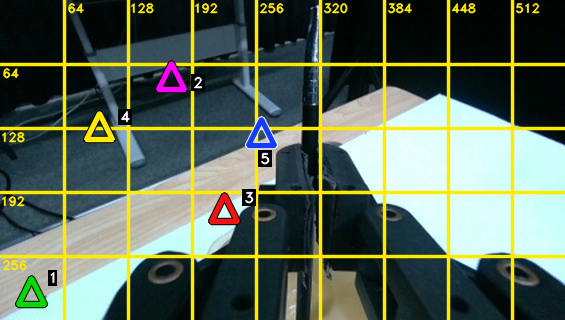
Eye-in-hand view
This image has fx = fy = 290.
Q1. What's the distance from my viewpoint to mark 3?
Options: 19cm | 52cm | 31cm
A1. 31cm

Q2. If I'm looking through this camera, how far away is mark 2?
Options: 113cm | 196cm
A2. 196cm

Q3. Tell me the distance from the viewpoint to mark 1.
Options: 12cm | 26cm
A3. 26cm

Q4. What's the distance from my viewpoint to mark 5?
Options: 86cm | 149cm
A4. 149cm

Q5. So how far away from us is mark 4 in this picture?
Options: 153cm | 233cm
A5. 153cm

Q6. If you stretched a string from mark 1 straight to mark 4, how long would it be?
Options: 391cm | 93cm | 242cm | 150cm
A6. 150cm

